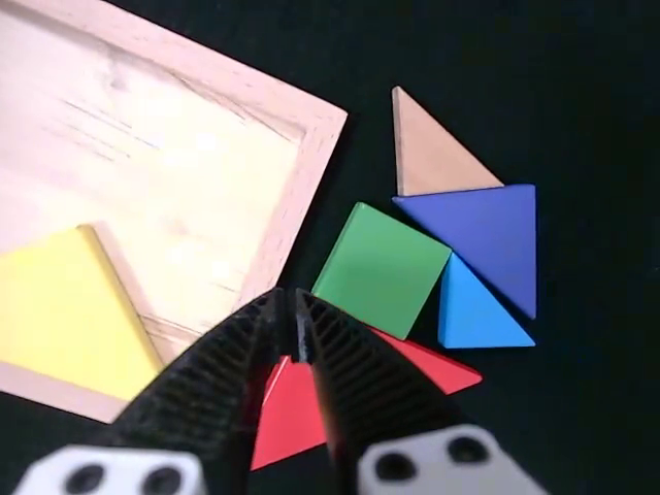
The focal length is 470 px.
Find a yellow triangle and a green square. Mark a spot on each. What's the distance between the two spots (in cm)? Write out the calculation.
Yellow triangle: pixel (62, 315), depth ≈ 14.8 cm
Green square: pixel (382, 270), depth ≈ 16.0 cm
Offset across the image ≈ 10.3 cm
Depth offset = 16.0 - 14.8 = 1.2 cm
Straight-line distance = √(offset across the image² + depth offset²) = √(10.3² + 1.2²) = 10.4 cm
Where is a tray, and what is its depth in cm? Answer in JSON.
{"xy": [306, 195], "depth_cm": 15.5}
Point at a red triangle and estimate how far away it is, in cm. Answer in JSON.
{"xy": [284, 418], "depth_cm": 16.2}
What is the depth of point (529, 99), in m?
0.165
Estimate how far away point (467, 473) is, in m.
0.072
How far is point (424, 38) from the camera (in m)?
0.158
